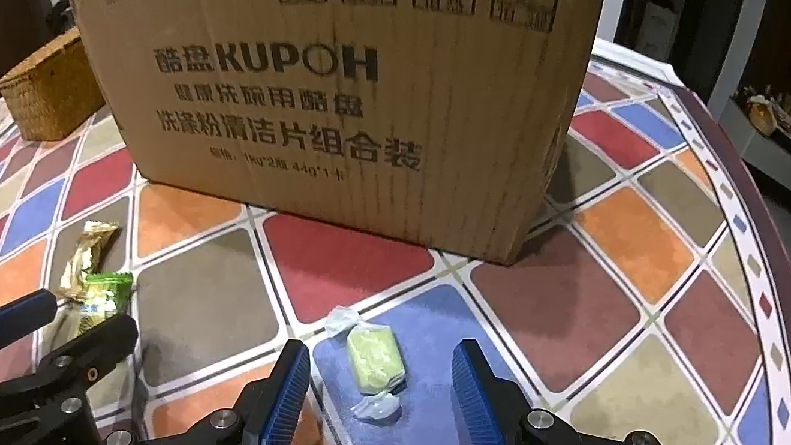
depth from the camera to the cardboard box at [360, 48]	10.1 centimetres.
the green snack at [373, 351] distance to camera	13.1 centimetres.
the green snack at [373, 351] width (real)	1.8 centimetres.
